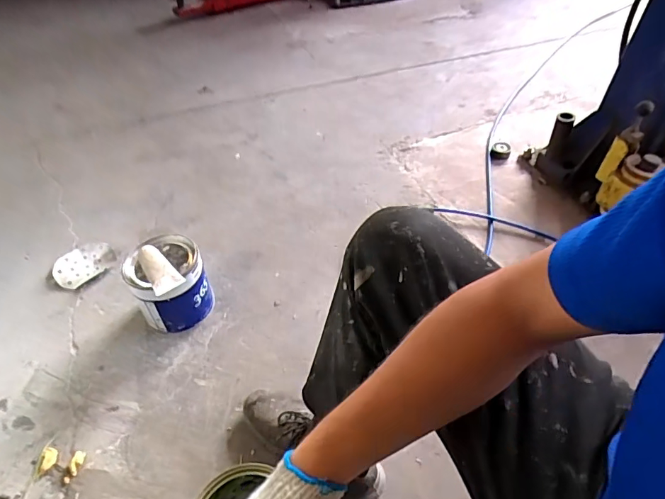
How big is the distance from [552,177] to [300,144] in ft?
2.619

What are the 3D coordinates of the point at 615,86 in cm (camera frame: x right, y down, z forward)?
(72.6, -41.8, 114.5)

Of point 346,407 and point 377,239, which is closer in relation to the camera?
point 346,407

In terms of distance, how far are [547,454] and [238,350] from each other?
0.671 metres

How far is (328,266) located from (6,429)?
2.330 ft

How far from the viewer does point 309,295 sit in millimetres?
1024

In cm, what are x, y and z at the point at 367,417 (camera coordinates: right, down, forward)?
(2.9, 13.6, 36.0)

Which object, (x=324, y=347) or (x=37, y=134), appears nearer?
(x=324, y=347)

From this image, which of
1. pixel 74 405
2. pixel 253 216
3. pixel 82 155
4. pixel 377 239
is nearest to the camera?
pixel 377 239

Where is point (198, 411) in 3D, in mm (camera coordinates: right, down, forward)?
(-254, 307, 845)

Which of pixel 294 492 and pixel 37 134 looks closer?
pixel 294 492

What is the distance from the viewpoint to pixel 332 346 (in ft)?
2.018

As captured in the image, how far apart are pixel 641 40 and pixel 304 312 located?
1053mm

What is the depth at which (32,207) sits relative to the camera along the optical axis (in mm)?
1351

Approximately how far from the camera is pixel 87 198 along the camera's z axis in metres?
1.343

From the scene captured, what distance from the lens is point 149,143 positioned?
5.168 ft

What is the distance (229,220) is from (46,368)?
535mm

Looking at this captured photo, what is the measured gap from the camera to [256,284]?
3.452ft

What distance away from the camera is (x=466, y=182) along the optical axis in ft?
4.303

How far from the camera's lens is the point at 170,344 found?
0.946 m

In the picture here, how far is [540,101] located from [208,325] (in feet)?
4.945

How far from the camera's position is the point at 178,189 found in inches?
54.03

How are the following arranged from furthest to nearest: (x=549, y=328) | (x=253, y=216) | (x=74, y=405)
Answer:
(x=253, y=216), (x=74, y=405), (x=549, y=328)
